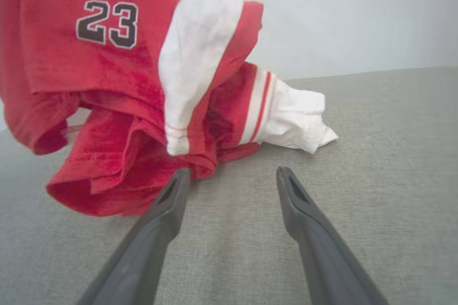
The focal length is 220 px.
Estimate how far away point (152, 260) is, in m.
0.068
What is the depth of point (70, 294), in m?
0.168
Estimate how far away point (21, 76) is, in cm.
13.7
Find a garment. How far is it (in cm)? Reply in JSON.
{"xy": [125, 89], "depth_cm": 14.7}
